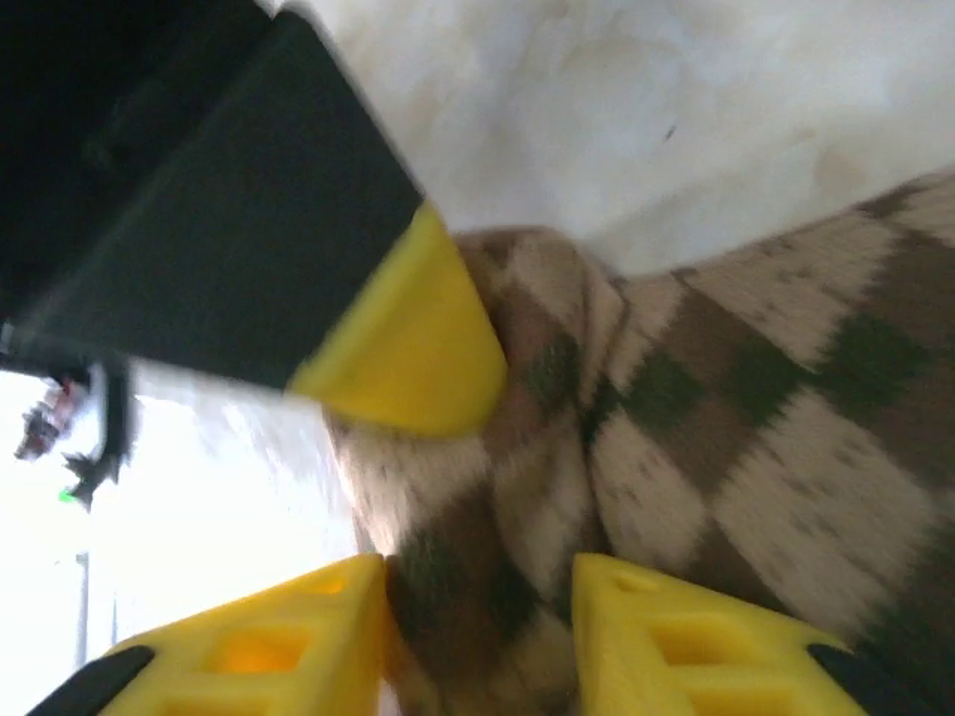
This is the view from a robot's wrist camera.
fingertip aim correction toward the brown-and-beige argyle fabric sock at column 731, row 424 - right: 40 millimeters, up: 23 millimeters
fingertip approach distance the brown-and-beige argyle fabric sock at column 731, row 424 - 12 millimeters
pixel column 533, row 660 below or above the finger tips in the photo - below
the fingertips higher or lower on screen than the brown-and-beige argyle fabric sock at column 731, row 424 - lower
